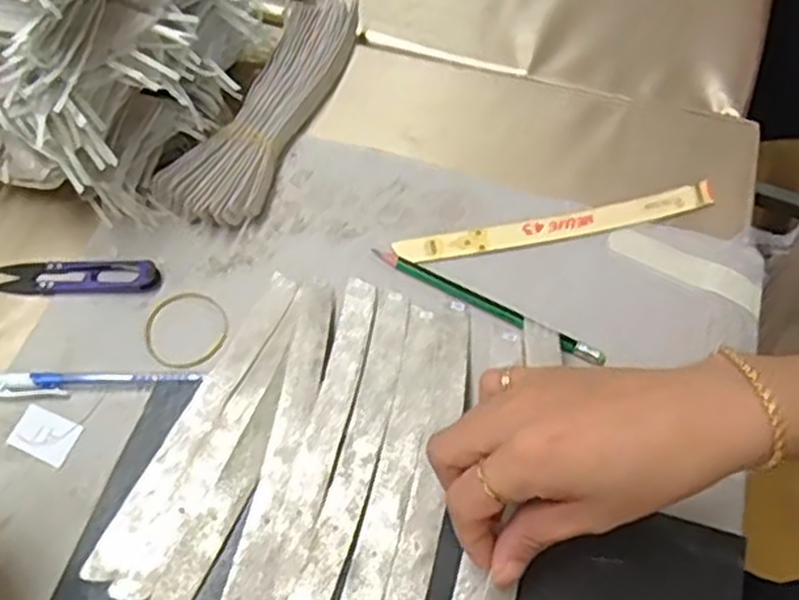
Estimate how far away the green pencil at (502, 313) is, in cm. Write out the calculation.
Edge pixels: (371, 251), (605, 363)
Actual size across the view ≈ 15.1 cm
Size in pixels = √((605 - 371)² + (363 - 251)²) = 259 px
Focal length ≈ 780 px
Distance = focal length × actual size / size in pixels = 780 × 15.1 / 259 = 45.5 cm
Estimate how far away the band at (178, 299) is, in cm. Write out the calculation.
Edge pixels: (144, 330), (228, 330)
Actual size across the view ≈ 4.9 cm
Size in pixels = 228 - 144 = 84 px
Distance = focal length × actual size / size in pixels = 780 × 4.9 / 84 = 45.5 cm
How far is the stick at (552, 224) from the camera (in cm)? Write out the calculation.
Edge pixels: (398, 257), (712, 195)
Actual size across the view ≈ 19.9 cm
Size in pixels = √((712 - 398)² + (257 - 195)²) = 320 px
Distance = focal length × actual size / size in pixels = 780 × 19.9 / 320 = 48.5 cm
